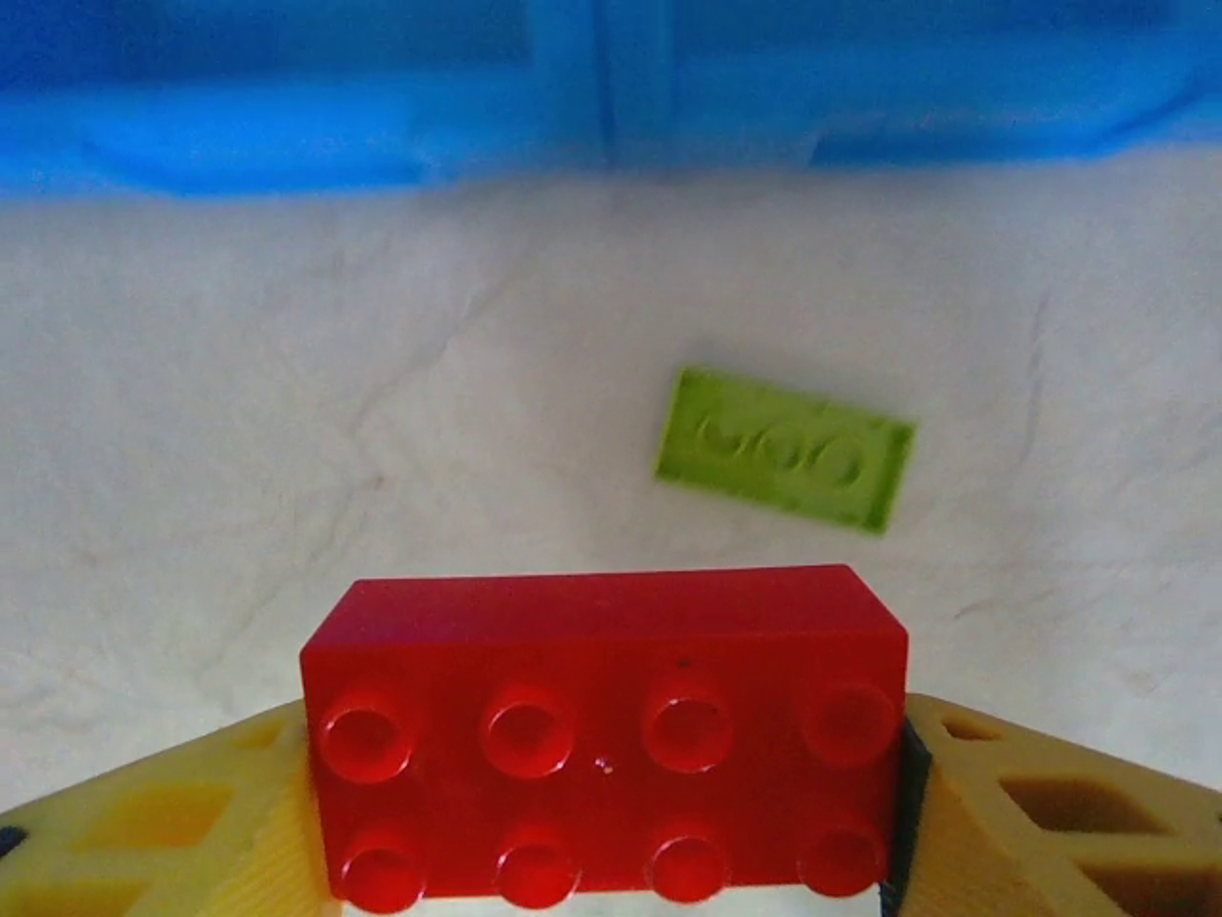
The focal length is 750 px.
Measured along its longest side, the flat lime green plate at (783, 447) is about 6.4 centimeters.
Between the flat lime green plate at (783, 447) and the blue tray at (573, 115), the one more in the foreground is the blue tray.
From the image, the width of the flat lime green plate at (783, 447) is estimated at 3.2 centimeters.
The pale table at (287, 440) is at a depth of 22.1 centimeters.
